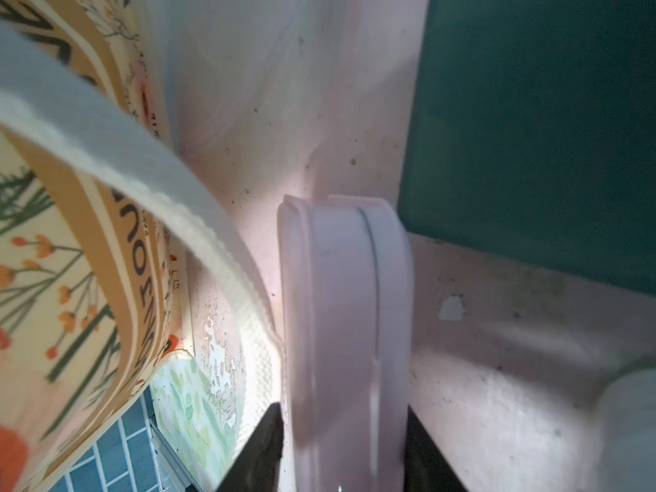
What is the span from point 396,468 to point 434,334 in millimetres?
50

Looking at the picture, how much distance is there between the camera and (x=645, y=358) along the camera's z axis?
72 mm

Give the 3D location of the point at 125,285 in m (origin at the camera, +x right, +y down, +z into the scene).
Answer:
(-0.103, 0.019, 0.141)

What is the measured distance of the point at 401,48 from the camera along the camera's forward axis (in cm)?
10.5

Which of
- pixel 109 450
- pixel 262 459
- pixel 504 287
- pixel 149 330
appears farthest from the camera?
pixel 109 450

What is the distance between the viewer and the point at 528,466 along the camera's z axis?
95 millimetres

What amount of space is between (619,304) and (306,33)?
0.507ft

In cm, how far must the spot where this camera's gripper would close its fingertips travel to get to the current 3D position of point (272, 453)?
2.4

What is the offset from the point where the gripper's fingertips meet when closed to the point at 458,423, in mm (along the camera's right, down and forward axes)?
(52, 14, 17)

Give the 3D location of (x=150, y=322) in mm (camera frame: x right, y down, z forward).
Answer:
(-114, 46, 176)

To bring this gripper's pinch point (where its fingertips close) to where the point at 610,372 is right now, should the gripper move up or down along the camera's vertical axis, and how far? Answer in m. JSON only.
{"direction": "up", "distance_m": 0.020}

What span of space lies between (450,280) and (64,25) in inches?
7.65

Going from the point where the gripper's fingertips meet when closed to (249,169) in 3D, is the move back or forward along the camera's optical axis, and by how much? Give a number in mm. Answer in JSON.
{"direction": "forward", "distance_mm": 88}

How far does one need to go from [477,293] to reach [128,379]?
0.643ft

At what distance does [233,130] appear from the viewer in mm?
189

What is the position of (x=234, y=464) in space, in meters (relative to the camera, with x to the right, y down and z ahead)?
(-0.023, 0.050, 0.067)

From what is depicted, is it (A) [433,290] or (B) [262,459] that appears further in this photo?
(A) [433,290]

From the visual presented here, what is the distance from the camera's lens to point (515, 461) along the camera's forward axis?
97mm

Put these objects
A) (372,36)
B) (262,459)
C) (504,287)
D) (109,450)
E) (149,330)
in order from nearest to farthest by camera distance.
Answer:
(262,459) < (504,287) < (372,36) < (149,330) < (109,450)

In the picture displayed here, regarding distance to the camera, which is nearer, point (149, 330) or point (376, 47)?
point (376, 47)

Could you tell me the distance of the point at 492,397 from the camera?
100 millimetres

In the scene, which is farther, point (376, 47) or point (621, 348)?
point (376, 47)

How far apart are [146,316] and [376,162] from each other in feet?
0.52

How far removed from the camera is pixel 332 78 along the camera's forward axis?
0.421 feet

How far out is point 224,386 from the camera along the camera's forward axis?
0.27 metres

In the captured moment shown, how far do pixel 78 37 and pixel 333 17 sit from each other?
0.12 meters

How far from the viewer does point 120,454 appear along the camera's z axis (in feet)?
1.75
